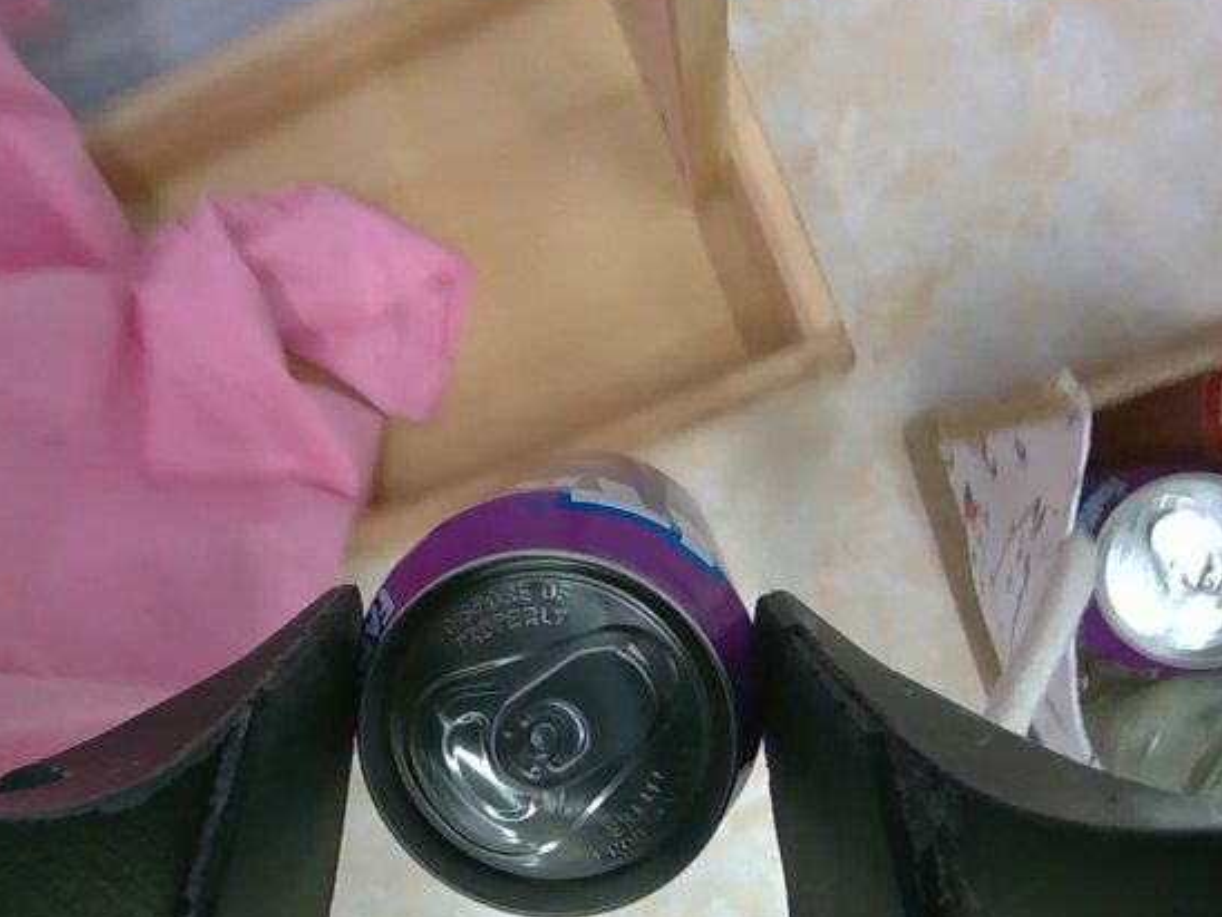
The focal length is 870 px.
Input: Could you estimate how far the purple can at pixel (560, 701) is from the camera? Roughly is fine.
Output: 5 inches.
